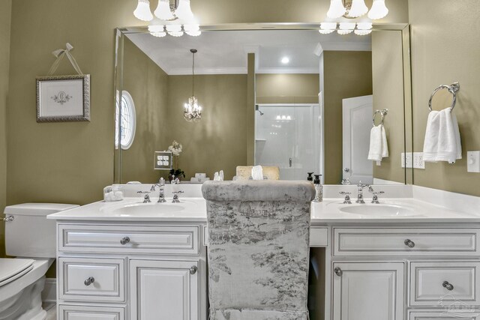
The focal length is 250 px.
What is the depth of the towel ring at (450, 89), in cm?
141.6
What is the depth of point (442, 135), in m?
1.40
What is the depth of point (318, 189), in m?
1.74
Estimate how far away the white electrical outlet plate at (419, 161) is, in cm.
174.8
